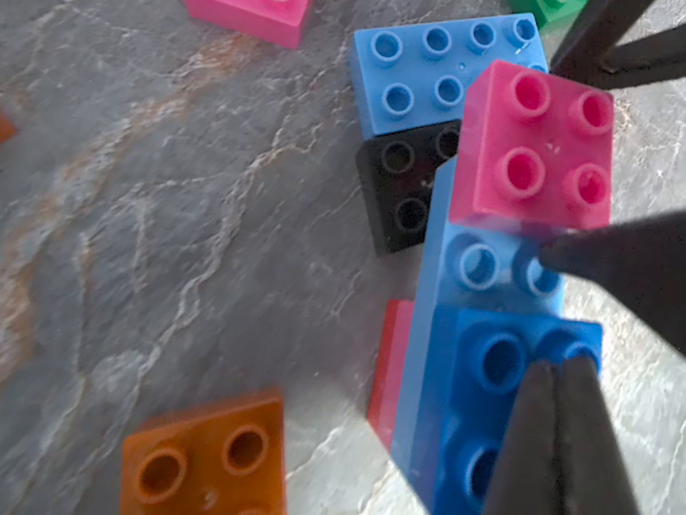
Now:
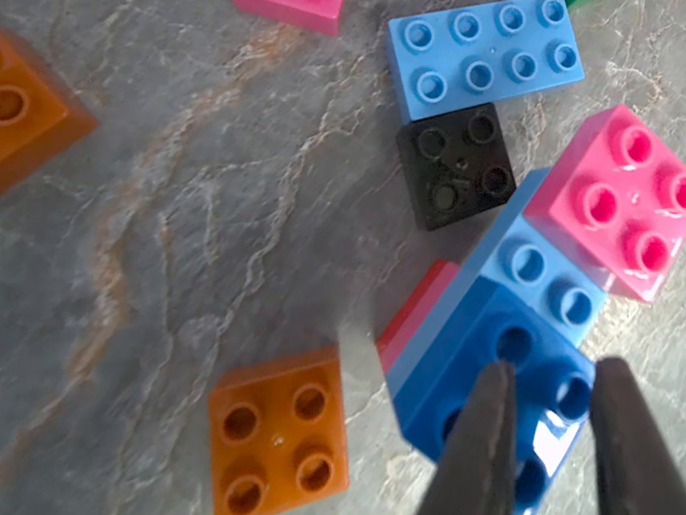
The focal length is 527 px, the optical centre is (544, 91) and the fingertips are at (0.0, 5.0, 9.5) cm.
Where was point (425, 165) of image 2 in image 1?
[388, 183]
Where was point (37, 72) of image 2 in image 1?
out of view
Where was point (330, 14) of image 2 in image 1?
[291, 21]
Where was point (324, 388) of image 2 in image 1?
[264, 431]
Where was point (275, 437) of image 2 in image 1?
[202, 491]
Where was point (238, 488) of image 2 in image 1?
out of view
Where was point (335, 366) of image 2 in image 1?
[278, 409]
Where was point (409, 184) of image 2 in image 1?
[369, 207]
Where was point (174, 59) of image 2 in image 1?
[113, 65]
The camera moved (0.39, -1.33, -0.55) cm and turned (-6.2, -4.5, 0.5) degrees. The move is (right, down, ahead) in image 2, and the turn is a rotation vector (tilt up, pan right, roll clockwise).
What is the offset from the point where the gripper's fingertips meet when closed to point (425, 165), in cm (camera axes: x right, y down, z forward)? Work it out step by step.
In image 1: (388, 183)
Lens distortion: small
With the camera's turn undone = (388, 183) rotated by (6.2, 4.5, -0.5) degrees = (434, 125)
Parallax in y = 125 - 165 = -40 px
Pixels from centre = 125 - 91 = 34 px
Depth = (focal length · move down - pixels from centre · move ahead) / parallax = (527 · (-1.33) - 34 · (-0.55)) / (-40) = (-700.91 - (-18.7)) / (-40) = -682.21 / (-40) = 17.1 cm
Right of the camera ≈ -3.9 cm
Down from the camera ≈ 2.2 cm
From the fingertips = (right, down, depth) - fingertips = (-3.9, 2.2, 17.1) - (0.0, 5.0, 9.5) = (-3.9, -2.8, 7.6) cm
Between the fingers? no
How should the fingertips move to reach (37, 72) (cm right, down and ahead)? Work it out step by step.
In image 1: out of view, so can't triangulate
Estimated depth ≈ 13.6 cm
Right of the camera = (x - centre x) · depth / focal length = (37 - 544) · 13.6 / 527 = -13.1 cm
Down from the camera = (y - centre y) · depth / focal length = (72 - 91) · 13.6 / 527 = -0.5 cm
From the fingertips = (right, down, depth) - fingertips = (-13.1, -0.5, 13.6) - (0.0, 5.0, 9.5) = (-13.1, -5.5, 4.1) cm
Between the fingers? no
